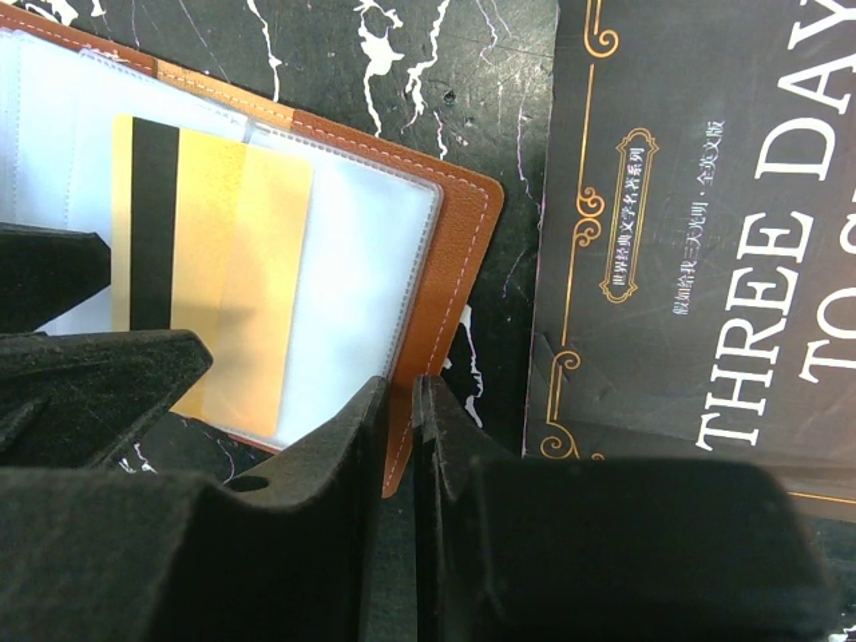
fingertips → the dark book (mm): 77
